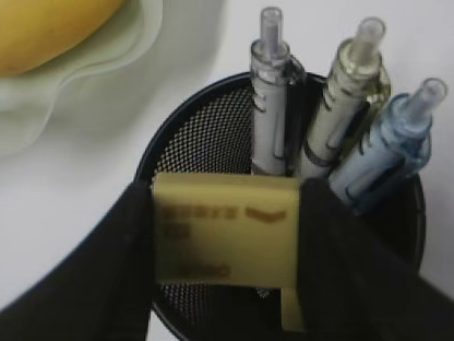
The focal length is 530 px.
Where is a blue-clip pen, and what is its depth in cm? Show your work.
Position in the image: (395, 149)
Opposite edges: (372, 124), (423, 166)
Apparent size = sqrt((423 - 372)^2 + (166 - 124)^2) = 66 px
Physical size: about 1.5 cm
Distance = focal length * physical size / apparent size = 530 * 1.5 / 66 = 12.0 cm
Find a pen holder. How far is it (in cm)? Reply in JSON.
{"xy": [227, 324], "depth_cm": 15.7}
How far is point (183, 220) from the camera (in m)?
0.114
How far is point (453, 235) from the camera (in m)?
0.220
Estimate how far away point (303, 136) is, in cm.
16.1
